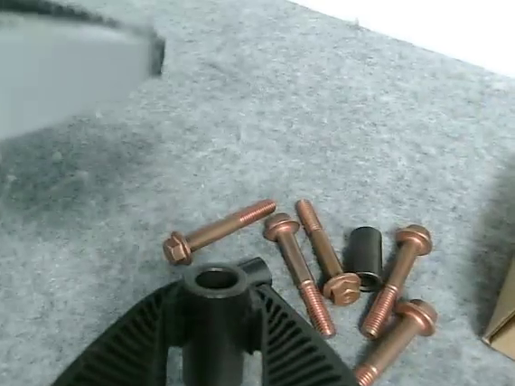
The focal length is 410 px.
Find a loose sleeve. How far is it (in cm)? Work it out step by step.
Location: (363, 255)
Opposite edges: (362, 227), (362, 290)
Apparent size = 290 - 227 = 63 px
Real size ≈ 3.6 cm
Distance = focal length * real size / apparent size = 410 * 3.6 / 63 = 23.4 cm
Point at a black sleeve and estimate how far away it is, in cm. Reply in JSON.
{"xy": [215, 348], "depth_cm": 11.7}
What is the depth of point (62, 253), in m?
0.23
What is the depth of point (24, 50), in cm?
7.7
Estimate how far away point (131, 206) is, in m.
0.25
